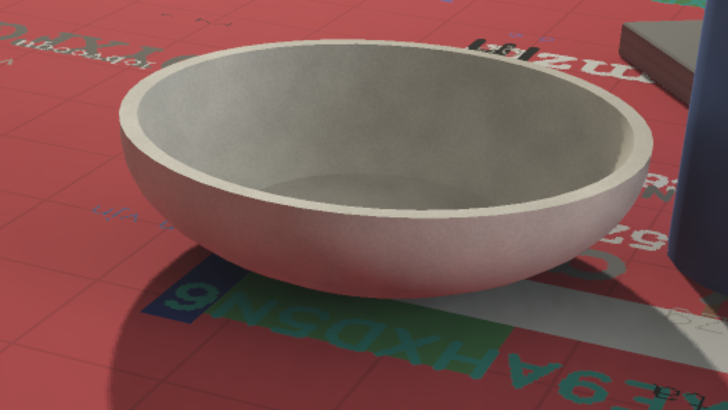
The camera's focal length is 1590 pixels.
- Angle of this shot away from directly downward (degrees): 68°
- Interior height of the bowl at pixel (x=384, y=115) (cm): 3 cm
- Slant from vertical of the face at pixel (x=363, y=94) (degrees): 31°
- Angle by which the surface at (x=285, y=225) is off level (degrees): 84°
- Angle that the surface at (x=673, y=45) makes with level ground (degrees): 1°
